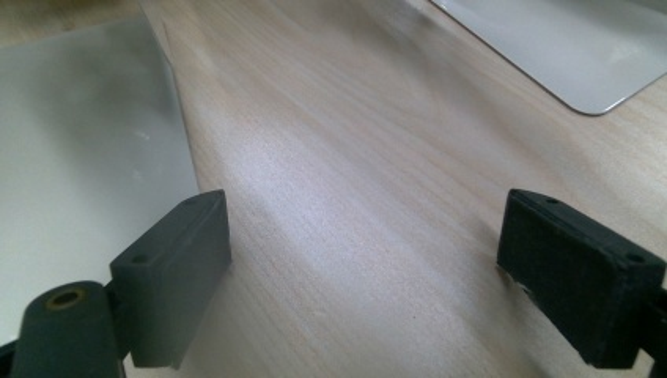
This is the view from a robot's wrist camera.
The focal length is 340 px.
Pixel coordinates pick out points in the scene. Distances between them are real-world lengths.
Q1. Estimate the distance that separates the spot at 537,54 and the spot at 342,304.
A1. 13.0 cm

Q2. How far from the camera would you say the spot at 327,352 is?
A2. 9.1 cm

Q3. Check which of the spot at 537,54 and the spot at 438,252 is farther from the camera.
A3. the spot at 537,54

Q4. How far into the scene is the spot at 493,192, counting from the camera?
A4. 11.2 cm

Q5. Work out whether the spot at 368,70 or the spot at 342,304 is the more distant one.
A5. the spot at 368,70

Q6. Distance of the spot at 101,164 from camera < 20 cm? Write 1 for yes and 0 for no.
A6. 1

